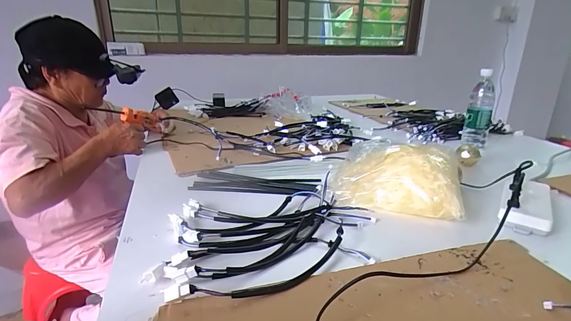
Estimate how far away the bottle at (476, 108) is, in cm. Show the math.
Edge pixels: (488, 68), (473, 145)
Actual size ≈ 22.4 cm
Size in pixels = √((488 - 473)² + (145 - 68)²) = 78 px
Focal length ≈ 330 px
Distance = focal length · actual size / size in pixels = 330 · 22.4 / 78 = 94.8 cm
